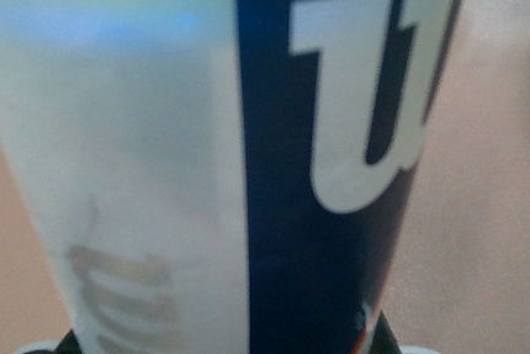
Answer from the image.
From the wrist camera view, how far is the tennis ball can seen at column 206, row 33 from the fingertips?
About 0.135 m straight-line.
